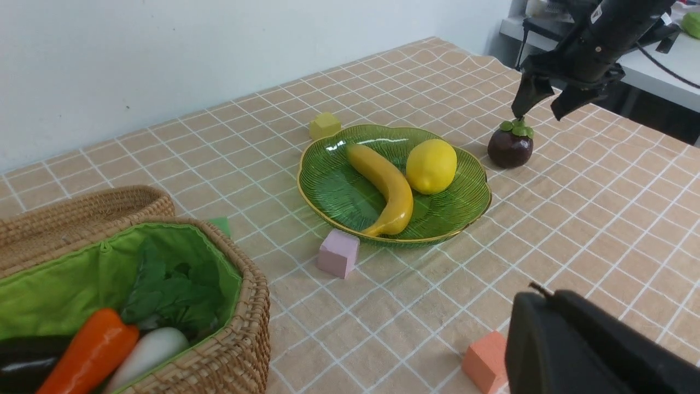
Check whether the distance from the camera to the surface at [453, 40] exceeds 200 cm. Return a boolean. false
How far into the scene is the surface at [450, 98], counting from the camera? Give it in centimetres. 96.3
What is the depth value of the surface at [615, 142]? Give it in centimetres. 86.9
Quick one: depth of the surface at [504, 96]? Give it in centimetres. 98.4
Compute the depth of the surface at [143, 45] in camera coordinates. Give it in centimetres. 72.8
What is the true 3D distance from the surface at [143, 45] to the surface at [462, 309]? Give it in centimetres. 58.1
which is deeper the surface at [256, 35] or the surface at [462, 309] surface at [256, 35]
